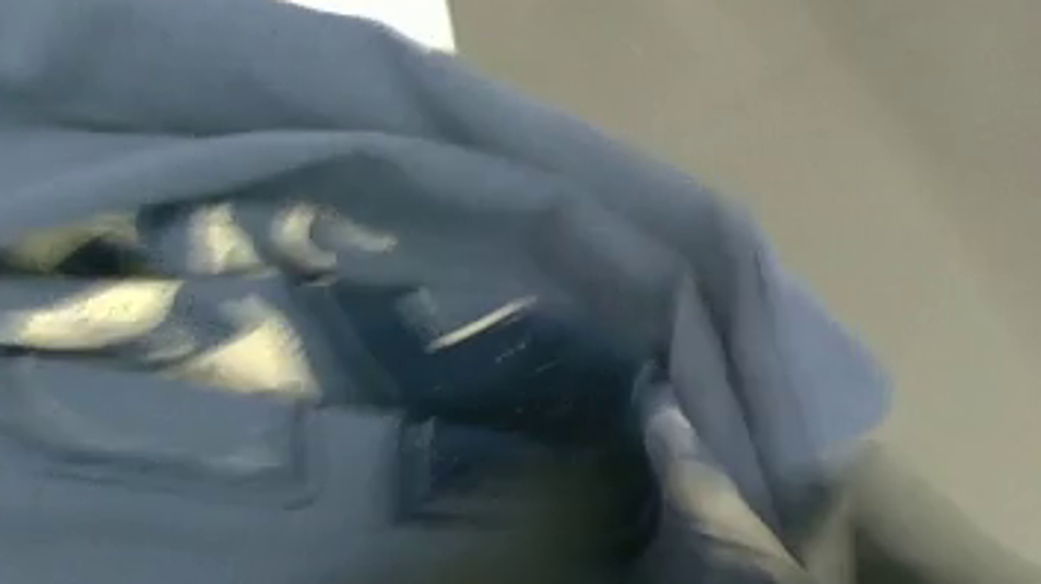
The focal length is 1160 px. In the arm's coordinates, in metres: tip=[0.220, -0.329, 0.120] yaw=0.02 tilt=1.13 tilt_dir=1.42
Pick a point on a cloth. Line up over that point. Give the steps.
Cloth: at (184, 328)
Spot straight below the gripper: (530, 519)
Offset right in the picture ≈ -0.068 m
Offset up in the picture ≈ 0.030 m
Picture right, in the arm's axes = (cos(yaw), sin(yaw)) = (cos(0.02), sin(0.02)) = (1.000, 0.020)
Picture up, in the arm's axes = (-sin(yaw), cos(yaw)) = (-0.020, 1.000)
Move = offset right * picture right + offset up * picture up = -0.068 * (1.000, 0.020) + 0.030 * (-0.020, 1.000) = (-0.069, 0.029) m
Goal = tip + move = (0.220, -0.329) + (-0.069, 0.029) = (0.151, -0.300) m
Distance to move = sqrt((-0.069)^2 + 0.029^2) = 0.075 m
Lined up already (within 0.02 m)? 0.075 >= 0.02, so no
